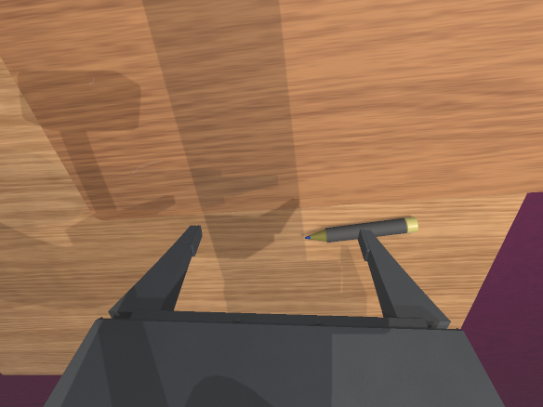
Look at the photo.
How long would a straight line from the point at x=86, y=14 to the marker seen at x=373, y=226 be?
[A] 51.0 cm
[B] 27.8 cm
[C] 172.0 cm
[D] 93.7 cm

[B]

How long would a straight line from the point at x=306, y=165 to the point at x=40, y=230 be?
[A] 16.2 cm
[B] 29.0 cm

[B]

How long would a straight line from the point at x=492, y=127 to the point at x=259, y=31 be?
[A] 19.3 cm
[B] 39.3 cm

[A]

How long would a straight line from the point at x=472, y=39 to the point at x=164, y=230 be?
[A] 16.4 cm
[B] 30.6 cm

[B]

